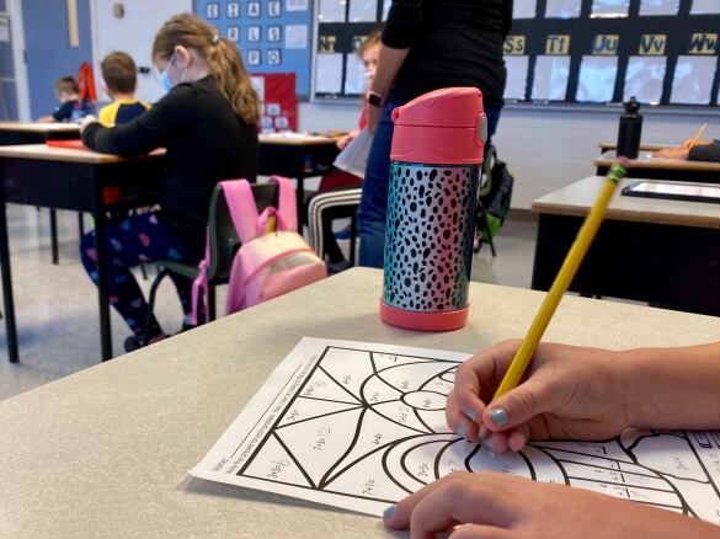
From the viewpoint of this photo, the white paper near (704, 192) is 156 centimeters away.
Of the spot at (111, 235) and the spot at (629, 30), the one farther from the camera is the spot at (629, 30).
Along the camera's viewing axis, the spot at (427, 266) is 92 centimeters out.
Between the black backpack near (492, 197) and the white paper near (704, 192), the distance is 177 centimeters.
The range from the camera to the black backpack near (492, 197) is 333 centimeters.
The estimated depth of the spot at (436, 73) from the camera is 167 centimeters.
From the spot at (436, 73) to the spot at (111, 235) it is 86 centimeters.
